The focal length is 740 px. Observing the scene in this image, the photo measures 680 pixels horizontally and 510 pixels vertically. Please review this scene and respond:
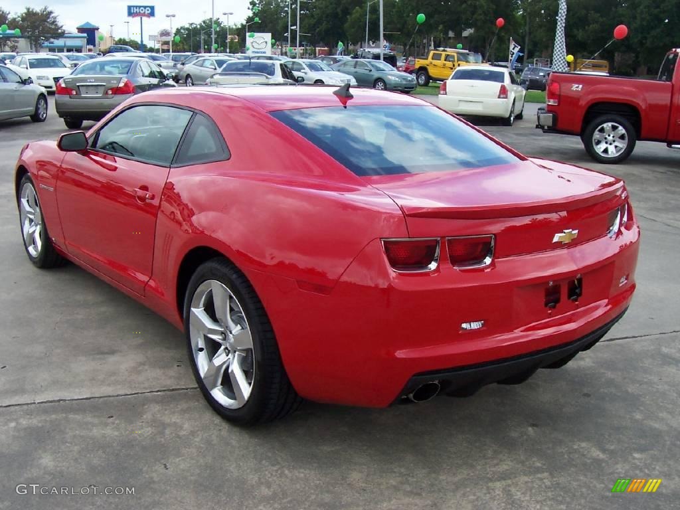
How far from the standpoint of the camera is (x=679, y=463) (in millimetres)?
3090

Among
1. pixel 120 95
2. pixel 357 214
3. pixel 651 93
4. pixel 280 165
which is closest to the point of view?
pixel 357 214

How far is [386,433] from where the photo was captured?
130 inches

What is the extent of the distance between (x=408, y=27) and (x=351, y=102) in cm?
7091

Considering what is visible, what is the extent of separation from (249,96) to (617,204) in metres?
1.85

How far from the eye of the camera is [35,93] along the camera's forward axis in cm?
1667

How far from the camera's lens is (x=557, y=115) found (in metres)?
12.1

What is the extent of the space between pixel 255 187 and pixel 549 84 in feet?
33.3

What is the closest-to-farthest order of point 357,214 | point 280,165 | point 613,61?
point 357,214 → point 280,165 → point 613,61

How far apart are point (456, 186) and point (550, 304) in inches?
23.9

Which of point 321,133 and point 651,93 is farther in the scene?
point 651,93

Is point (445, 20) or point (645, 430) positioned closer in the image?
point (645, 430)

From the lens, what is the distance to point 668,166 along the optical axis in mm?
12367

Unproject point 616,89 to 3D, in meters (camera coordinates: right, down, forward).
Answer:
(4.31, -2.57, 11.53)

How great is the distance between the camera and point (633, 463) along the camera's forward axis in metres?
3.07

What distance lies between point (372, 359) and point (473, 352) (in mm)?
374

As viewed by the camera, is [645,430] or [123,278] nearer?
[645,430]

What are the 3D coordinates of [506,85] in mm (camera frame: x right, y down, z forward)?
(3963, -4026, 17625)

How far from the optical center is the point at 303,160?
324 cm

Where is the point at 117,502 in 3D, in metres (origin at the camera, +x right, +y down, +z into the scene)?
(-0.82, 0.92, 2.74)

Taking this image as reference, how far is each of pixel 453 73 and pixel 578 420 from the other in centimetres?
1643

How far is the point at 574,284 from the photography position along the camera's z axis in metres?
3.00

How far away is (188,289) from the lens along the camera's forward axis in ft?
11.3
